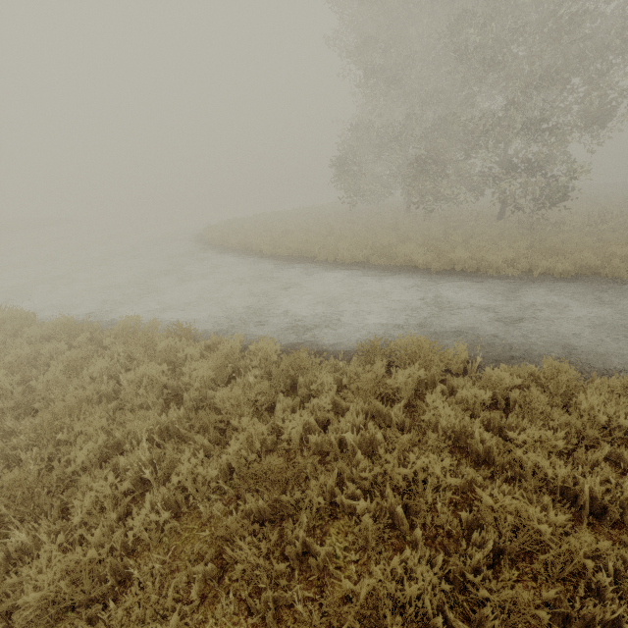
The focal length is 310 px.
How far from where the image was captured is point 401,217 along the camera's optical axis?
21578 millimetres

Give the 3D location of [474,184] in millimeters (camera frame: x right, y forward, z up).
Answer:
(9149, 17906, 7358)

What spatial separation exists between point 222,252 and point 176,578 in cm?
1585

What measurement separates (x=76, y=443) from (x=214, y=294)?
23.5 ft

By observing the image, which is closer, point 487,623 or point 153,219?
point 487,623

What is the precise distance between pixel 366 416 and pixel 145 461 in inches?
117

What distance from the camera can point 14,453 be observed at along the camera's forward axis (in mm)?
4055

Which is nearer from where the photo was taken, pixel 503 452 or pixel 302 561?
pixel 302 561

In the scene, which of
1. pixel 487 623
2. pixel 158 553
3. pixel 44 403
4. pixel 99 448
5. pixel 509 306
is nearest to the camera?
pixel 487 623

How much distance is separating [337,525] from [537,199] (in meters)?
16.5

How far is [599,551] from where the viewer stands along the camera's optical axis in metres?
2.52

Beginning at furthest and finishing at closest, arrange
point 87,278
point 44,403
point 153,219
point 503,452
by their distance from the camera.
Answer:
point 153,219, point 87,278, point 44,403, point 503,452

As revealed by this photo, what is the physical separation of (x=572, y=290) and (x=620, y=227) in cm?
955

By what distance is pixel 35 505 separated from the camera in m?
3.49

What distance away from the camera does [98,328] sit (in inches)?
314

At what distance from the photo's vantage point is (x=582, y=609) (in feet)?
7.55

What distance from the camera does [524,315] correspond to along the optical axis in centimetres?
781

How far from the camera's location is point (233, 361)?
5.70 m

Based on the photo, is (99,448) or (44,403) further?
(44,403)

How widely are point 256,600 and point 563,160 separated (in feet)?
59.5

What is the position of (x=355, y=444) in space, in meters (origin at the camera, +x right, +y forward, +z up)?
(0.54, 4.09, -1.70)

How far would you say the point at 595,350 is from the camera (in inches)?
242
